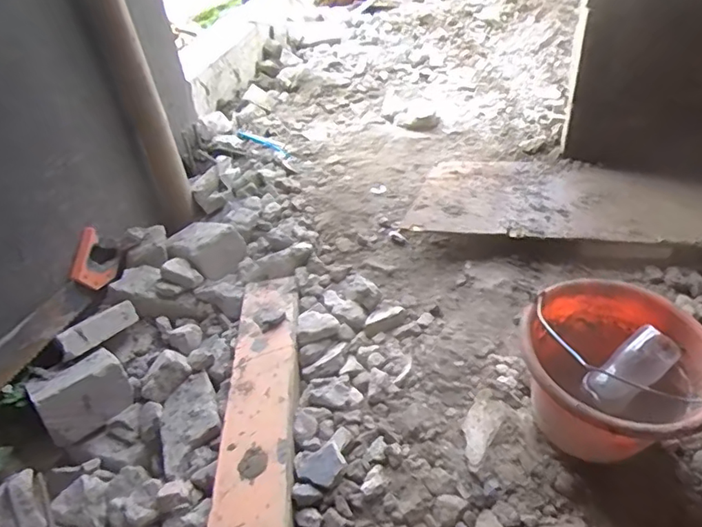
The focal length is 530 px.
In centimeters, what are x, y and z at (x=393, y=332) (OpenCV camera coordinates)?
(7.7, 12.7, 97.3)

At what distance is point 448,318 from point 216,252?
0.511 meters

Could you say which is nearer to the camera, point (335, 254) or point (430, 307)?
point (430, 307)

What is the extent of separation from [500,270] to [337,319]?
1.073 feet

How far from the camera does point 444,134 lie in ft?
4.653

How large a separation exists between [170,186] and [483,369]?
85.1cm

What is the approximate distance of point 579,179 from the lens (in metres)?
1.153

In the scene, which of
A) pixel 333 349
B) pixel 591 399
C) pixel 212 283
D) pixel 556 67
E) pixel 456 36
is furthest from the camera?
pixel 456 36

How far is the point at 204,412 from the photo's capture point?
894 millimetres

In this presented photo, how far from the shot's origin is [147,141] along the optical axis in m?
1.209

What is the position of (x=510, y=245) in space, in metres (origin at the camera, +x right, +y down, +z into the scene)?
(0.311, -0.035, 1.033)

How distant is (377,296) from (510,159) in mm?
509

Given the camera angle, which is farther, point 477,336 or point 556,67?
point 556,67

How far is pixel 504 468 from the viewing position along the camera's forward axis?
73.2 cm

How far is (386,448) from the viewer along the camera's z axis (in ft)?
2.603

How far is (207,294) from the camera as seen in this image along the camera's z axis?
108.8 cm

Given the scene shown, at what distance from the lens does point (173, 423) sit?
2.928ft

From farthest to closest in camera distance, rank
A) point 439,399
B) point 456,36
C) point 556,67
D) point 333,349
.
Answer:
point 456,36 → point 556,67 → point 333,349 → point 439,399

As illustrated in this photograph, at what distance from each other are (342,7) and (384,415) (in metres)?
1.683

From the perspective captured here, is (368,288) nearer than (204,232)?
Yes

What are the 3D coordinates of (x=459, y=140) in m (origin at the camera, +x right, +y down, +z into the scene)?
(0.282, -0.320, 1.384)

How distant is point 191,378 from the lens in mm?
953

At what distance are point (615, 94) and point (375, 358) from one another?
749 mm
